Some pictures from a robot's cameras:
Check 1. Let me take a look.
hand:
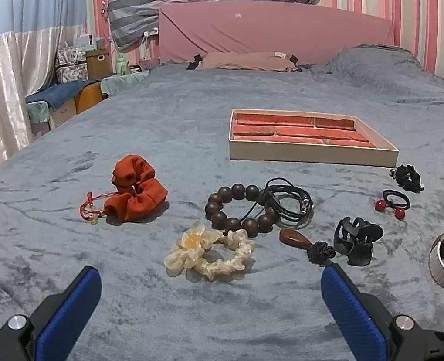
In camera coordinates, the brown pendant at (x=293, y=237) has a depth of 29 cm.
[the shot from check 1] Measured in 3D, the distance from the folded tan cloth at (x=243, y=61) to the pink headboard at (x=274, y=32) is 41 cm.
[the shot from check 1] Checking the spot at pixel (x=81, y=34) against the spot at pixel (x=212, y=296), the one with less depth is the spot at pixel (x=212, y=296).
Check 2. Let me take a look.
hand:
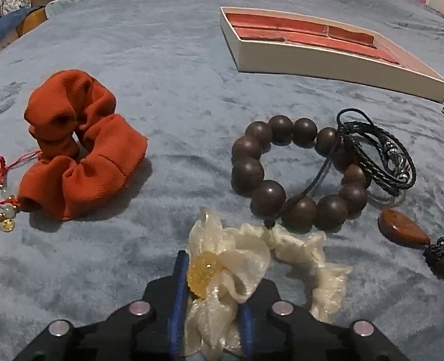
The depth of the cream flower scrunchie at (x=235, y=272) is 9 cm.
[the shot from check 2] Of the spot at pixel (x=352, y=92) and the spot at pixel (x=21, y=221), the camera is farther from the spot at pixel (x=352, y=92).
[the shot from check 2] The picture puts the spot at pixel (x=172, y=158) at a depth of 18 cm.
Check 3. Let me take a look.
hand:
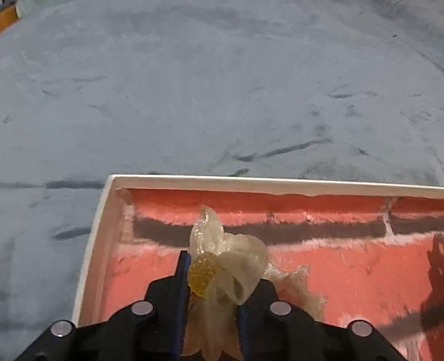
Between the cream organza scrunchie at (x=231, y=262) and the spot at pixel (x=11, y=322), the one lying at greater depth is the spot at pixel (x=11, y=322).
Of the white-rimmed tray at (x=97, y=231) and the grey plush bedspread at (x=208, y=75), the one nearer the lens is the white-rimmed tray.
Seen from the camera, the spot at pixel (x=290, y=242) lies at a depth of 18 cm.
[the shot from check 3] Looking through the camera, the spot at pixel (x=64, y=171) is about 20 cm away.
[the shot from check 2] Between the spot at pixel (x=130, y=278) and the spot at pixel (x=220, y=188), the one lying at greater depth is the spot at pixel (x=220, y=188).
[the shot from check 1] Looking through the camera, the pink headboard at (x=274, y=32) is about 187 cm away.
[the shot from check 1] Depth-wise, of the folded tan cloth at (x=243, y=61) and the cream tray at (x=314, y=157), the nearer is the cream tray.
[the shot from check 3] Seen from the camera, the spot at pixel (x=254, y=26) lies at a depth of 41 cm.
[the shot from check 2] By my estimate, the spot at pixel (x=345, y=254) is 13 cm from the camera.
